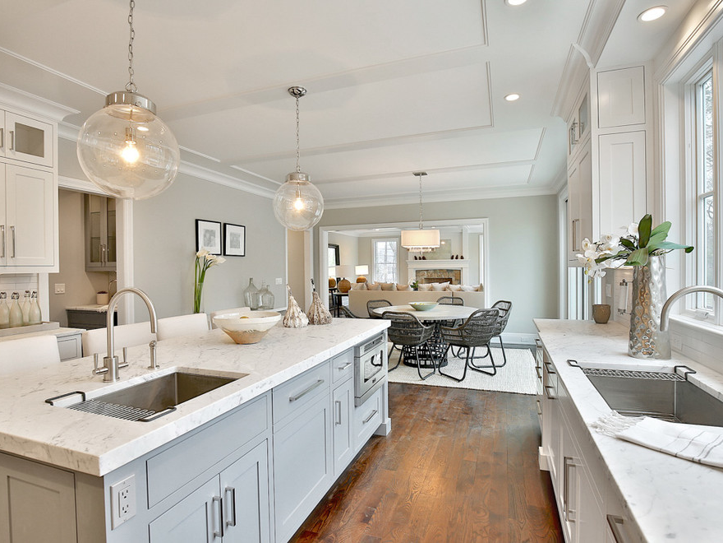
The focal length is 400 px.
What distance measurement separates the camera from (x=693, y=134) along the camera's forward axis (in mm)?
2122

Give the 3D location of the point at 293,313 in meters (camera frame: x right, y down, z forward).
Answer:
(-0.48, 0.29, 2.86)

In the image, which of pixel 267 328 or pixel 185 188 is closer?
pixel 267 328

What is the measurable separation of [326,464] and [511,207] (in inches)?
230

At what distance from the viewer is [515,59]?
2588mm

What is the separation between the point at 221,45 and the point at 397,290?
6.81 m

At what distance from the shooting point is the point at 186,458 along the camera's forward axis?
3.92ft

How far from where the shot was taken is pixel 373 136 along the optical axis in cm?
413

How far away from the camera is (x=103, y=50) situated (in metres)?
2.41

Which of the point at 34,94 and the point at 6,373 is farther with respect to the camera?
the point at 34,94

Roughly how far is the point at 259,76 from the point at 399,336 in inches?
124

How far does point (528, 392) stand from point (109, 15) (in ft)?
14.8

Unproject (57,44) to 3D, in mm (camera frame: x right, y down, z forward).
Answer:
(-1785, -1329, 2335)

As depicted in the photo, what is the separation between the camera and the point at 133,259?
4.24 m

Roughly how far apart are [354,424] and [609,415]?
5.50 feet

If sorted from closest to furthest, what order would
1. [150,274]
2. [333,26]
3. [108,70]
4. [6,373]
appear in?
[6,373] → [333,26] → [108,70] → [150,274]

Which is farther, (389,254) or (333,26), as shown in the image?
(389,254)

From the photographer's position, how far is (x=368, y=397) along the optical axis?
2.77 meters

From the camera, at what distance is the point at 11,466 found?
3.53 ft

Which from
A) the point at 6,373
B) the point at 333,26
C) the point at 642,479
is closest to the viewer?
the point at 642,479

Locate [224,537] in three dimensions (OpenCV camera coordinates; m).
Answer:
(-0.46, 0.90, 1.35)

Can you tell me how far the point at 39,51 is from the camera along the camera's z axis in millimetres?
2388

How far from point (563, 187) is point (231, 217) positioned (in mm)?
4912
